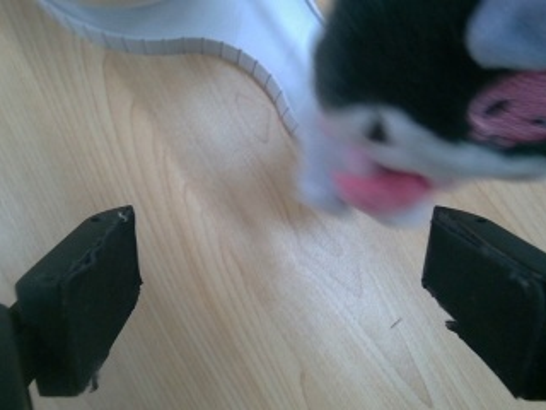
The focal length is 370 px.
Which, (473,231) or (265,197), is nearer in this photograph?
(473,231)

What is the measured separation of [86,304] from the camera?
0.224ft

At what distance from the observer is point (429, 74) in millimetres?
83

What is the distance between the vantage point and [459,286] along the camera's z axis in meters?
0.086

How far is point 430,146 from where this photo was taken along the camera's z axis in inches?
3.67

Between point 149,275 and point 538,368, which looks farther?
point 149,275

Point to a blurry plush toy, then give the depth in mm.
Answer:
[451, 103], 85 mm

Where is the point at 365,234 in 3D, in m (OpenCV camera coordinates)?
(0.051, 0.017, 0.209)

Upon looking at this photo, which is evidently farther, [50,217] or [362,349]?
[362,349]

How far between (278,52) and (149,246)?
0.124 m

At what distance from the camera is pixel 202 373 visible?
0.623ft

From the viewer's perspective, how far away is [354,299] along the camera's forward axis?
205 mm

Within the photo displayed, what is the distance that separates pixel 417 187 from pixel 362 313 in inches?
5.00

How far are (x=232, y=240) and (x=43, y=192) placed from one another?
0.333ft

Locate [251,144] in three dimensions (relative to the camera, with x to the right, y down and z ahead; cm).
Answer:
(-1.2, -3.3, 20.3)

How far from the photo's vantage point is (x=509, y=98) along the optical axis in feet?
0.268

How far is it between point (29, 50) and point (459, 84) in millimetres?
208

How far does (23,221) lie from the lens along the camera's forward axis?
0.181 m
